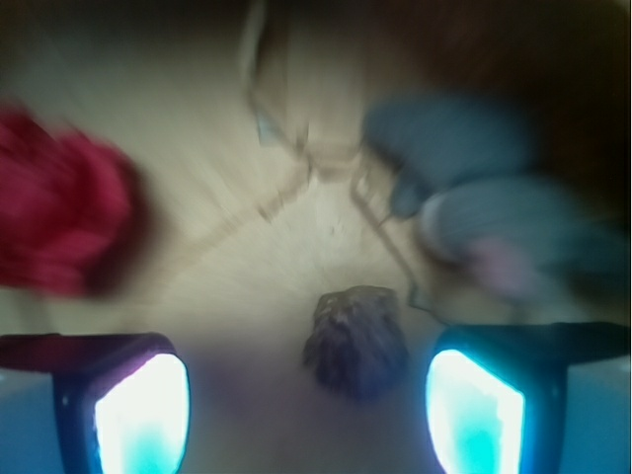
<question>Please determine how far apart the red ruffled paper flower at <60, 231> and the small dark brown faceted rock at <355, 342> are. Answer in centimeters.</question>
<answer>The distance separating the red ruffled paper flower at <60, 231> and the small dark brown faceted rock at <355, 342> is roughly 9.2 centimeters.</answer>
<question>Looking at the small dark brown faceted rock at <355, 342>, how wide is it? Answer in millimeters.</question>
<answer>Side to side, the width of the small dark brown faceted rock at <355, 342> is about 34 millimeters.</answer>
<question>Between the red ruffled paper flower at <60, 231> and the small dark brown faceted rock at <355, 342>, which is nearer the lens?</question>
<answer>Comparing how far the small dark brown faceted rock at <355, 342> and the red ruffled paper flower at <60, 231> are from the camera, the nearer is the red ruffled paper flower.</answer>
